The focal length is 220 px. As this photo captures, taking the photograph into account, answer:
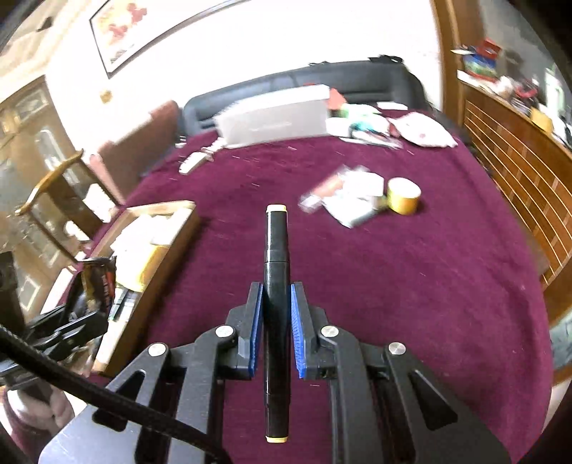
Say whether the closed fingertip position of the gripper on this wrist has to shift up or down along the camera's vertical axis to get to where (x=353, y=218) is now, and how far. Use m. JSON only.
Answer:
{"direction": "up", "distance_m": 0.057}

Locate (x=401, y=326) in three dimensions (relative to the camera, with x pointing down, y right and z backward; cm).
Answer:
(8.9, 12.3, -17.7)

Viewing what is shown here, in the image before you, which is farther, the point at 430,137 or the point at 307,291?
the point at 430,137

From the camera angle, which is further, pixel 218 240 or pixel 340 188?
pixel 218 240

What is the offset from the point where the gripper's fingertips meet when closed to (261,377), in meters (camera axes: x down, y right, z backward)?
(0.099, -0.013, -0.049)

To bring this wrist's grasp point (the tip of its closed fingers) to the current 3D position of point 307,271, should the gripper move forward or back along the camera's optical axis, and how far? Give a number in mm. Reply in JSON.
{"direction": "forward", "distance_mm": 123}

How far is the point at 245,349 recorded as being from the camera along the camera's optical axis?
0.223 ft

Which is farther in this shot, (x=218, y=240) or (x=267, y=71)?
(x=267, y=71)

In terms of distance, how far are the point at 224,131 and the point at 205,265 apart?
0.389 metres

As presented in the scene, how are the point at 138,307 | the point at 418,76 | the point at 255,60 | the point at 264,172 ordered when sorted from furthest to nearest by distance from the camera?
the point at 255,60, the point at 418,76, the point at 264,172, the point at 138,307

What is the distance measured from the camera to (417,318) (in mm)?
175

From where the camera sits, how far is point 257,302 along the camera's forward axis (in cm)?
9.7

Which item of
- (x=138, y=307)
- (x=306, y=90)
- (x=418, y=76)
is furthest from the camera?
(x=418, y=76)

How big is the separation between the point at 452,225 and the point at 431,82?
5.350 feet

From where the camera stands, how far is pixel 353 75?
1.100m

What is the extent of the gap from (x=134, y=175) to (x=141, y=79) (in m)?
1.113

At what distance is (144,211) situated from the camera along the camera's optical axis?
0.400 metres

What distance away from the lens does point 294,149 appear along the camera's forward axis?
47.4 centimetres

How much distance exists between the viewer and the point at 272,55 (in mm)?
1242

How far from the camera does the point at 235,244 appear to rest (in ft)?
1.028

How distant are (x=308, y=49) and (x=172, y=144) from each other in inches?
51.63

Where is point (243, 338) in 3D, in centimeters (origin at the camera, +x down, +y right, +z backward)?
(3.6, -1.1, -7.1)

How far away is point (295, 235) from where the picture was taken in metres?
0.296

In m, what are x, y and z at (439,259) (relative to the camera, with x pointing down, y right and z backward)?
(0.029, 0.196, -0.208)

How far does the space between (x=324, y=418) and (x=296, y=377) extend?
0.161 feet

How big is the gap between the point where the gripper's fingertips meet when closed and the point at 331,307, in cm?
11.0

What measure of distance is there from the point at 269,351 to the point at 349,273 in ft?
0.515
